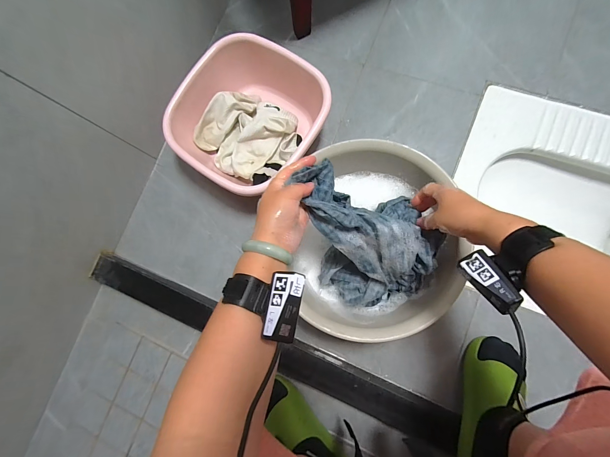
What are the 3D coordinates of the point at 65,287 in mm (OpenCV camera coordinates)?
(-501, 123, 586)

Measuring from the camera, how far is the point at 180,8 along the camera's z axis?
0.613 meters

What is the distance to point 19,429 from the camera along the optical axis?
59.6 cm

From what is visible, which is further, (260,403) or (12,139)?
(12,139)

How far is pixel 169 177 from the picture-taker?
681 millimetres

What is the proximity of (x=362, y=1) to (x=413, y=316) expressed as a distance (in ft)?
2.441

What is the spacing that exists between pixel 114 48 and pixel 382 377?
0.825 m

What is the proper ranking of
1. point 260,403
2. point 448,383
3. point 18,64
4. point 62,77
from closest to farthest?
point 260,403 → point 18,64 → point 62,77 → point 448,383

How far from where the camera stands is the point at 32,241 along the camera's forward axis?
0.510m

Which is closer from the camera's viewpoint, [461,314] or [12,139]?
[12,139]

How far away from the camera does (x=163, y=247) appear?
661 mm

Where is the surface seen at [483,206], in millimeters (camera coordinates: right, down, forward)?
(221, -27, 346)

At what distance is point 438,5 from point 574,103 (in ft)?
1.225

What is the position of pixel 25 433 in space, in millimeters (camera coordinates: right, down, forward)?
(-614, 452, 614)

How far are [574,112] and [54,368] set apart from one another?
1.252m

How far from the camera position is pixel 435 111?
0.627 metres

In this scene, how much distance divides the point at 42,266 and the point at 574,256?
802mm

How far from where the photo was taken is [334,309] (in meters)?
0.525

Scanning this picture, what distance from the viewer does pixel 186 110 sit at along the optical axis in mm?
608

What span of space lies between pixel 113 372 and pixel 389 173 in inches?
29.04

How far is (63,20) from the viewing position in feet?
1.461

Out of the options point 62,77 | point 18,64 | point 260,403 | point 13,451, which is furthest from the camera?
point 13,451

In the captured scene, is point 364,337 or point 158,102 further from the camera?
point 158,102
